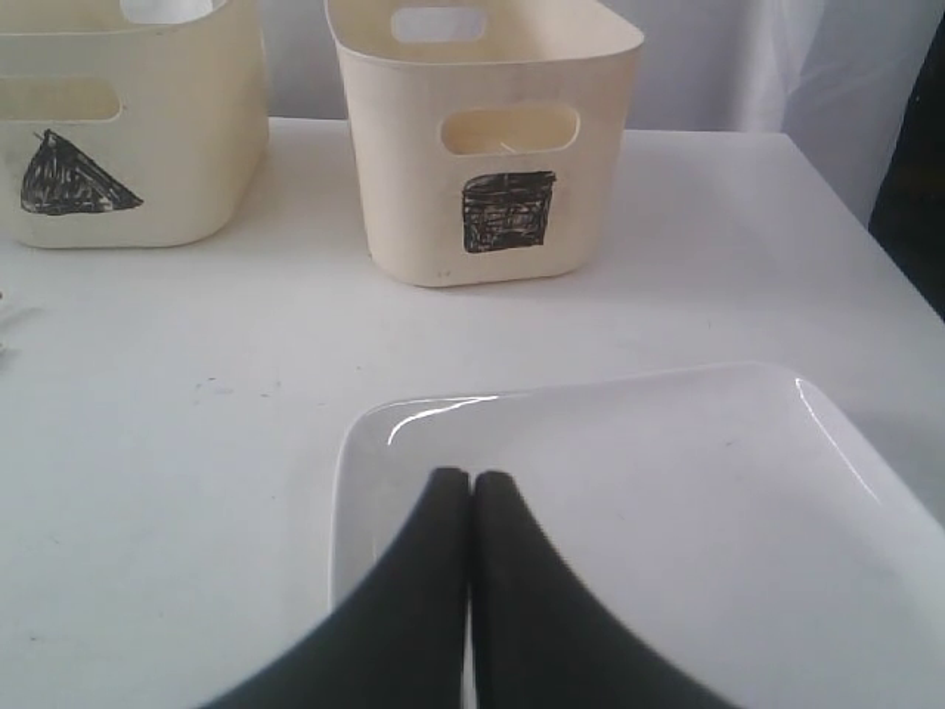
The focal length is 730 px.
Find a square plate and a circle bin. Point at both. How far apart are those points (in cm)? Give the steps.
Square plate: pixel (716, 501), depth ≈ 33.4 cm
Circle bin: pixel (488, 133), depth ≈ 58.0 cm
Difference in the image plane ≈ 25.4 cm
Depth difference = 58.0 - 33.4 = 24.6 cm
Total distance = √(difference in the image plane² + depth difference²) = √(25.4² + 24.6²) = 35.4 cm
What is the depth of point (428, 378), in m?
0.408
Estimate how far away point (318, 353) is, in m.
0.427
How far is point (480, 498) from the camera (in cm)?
10.6
